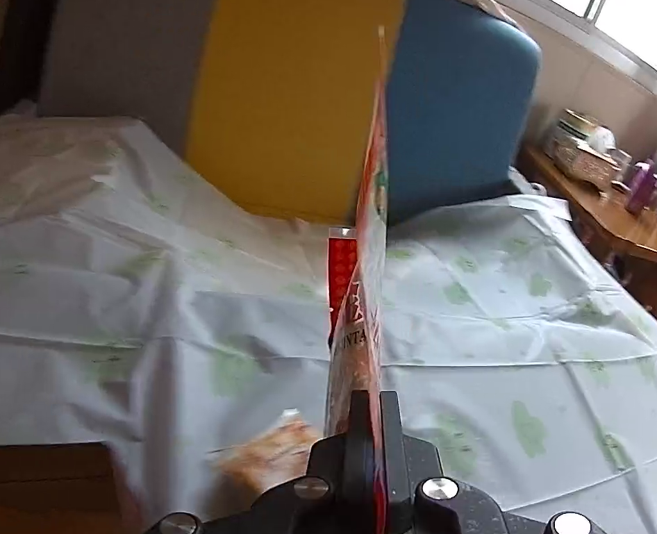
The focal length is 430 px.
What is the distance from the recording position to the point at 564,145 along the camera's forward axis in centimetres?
108.5

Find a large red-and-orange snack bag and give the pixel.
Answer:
(367, 277)

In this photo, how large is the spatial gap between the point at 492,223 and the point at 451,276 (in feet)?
0.730

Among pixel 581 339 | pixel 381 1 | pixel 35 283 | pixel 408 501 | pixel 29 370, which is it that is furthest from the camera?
pixel 381 1

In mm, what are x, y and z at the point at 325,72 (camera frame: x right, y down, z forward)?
(-13, -393, 803)

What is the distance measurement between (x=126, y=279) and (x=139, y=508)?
0.249m

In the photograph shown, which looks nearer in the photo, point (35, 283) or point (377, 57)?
point (35, 283)

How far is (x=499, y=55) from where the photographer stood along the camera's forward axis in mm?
831

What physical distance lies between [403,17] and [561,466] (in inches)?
33.14

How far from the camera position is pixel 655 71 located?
1154 millimetres

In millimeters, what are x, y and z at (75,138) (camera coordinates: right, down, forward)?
(-450, -229, 635)

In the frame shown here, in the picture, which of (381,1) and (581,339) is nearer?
(581,339)

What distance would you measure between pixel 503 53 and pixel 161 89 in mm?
747

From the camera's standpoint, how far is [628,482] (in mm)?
357

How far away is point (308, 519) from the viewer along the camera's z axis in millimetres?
68

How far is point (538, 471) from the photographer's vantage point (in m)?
0.357

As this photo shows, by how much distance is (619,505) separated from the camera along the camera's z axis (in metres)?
0.331

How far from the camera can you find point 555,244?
2.602 ft
